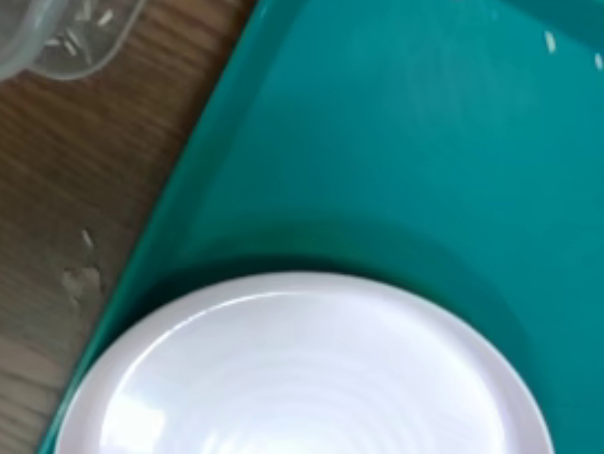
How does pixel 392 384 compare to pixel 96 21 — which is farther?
pixel 392 384

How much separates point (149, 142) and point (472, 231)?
0.395 feet

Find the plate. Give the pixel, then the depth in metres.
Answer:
(299, 452), 0.288 metres

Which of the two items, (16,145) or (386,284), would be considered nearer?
(16,145)

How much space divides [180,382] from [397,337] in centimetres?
8.4

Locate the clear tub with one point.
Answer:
(78, 23)

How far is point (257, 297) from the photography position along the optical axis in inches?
10.33

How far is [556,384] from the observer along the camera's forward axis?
0.287 meters

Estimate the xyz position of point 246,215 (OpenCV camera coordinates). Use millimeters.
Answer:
(-21, -4, 264)

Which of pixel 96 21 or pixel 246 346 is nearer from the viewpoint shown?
pixel 96 21

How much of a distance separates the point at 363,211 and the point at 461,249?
0.038 metres

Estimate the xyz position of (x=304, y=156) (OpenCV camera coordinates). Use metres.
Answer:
(0.000, -0.025, 0.260)

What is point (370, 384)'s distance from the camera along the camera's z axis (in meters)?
0.281

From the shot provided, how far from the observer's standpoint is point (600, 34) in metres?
0.251

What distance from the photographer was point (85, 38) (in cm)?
24.2

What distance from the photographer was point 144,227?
0.263 m

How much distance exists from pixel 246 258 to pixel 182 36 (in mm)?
83

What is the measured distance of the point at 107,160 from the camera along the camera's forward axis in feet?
0.839

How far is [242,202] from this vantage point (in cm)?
26.2
